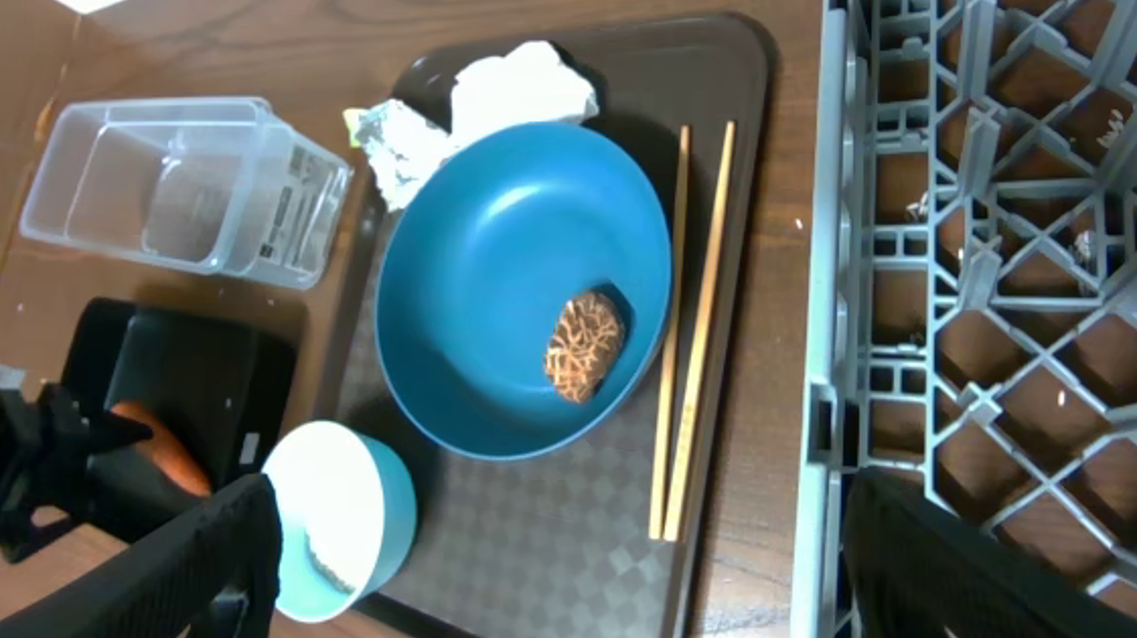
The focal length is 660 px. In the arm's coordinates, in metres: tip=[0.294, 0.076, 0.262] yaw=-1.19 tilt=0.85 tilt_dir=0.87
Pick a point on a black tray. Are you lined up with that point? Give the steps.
Black tray: at (536, 576)
Going straight down, the gripper lands at: (792, 504)
Error right in the image ≈ -0.168 m
Error up in the image ≈ -0.045 m
Image right, in the arm's axes = (cos(yaw), sin(yaw)) = (cos(-1.19), sin(-1.19)) = (0.372, -0.928)
Image up, in the arm's axes = (-sin(yaw), cos(yaw)) = (0.928, 0.372)
Move = error right · image right + error up · image up = -0.168 · (0.372, -0.928) + (-0.045) · (0.928, 0.372) = (-0.104, 0.139) m
Goal = tip + move = (0.294, 0.076) + (-0.104, 0.139) = (0.190, 0.215) m
Distance to move = √((-0.104)² + 0.139²) = 0.174 m
Lined up (within 0.02 m)? 0.174 ≥ 0.02, so no
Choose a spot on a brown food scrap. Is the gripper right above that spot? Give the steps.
Brown food scrap: at (584, 345)
Going straight down, the gripper lands at: (792, 504)
Error right in the image ≈ -0.120 m
Error up in the image ≈ 0.084 m
Image right, in the arm's axes = (cos(yaw), sin(yaw)) = (cos(-1.19), sin(-1.19)) = (0.372, -0.928)
Image up, in the arm's axes = (-sin(yaw), cos(yaw)) = (0.928, 0.372)
Move = error right · image right + error up · image up = -0.120 · (0.372, -0.928) + 0.084 · (0.928, 0.372) = (0.033, 0.143) m
Goal = tip + move = (0.294, 0.076) + (0.033, 0.143) = (0.327, 0.219) m
Distance to move = √(0.033² + 0.143²) = 0.147 m
Lined up (within 0.02 m)? 0.147 ≥ 0.02, so no
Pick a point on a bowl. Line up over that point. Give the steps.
Bowl: at (529, 227)
Going straight down, the gripper lands at: (792, 504)
Error right in the image ≈ -0.172 m
Error up in the image ≈ 0.173 m
Image right, in the arm's axes = (cos(yaw), sin(yaw)) = (cos(-1.19), sin(-1.19)) = (0.372, -0.928)
Image up, in the arm's axes = (-sin(yaw), cos(yaw)) = (0.928, 0.372)
Move = error right · image right + error up · image up = -0.172 · (0.372, -0.928) + 0.173 · (0.928, 0.372) = (0.097, 0.224) m
Goal = tip + move = (0.294, 0.076) + (0.097, 0.224) = (0.391, 0.300) m
Distance to move = √(0.097² + 0.224²) = 0.244 m
Lined up before the move (within 0.02 m)? 0.244 ≥ 0.02, so no
